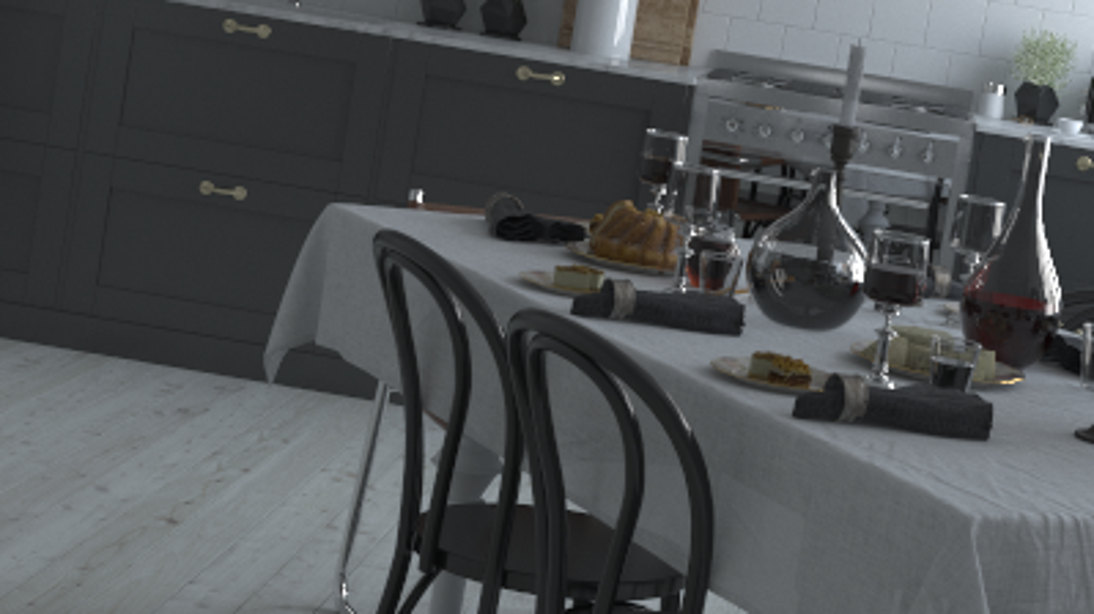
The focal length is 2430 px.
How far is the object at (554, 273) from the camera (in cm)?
372.7
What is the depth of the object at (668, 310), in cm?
351.6
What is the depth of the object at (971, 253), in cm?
398.3
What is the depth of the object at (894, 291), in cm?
322.4
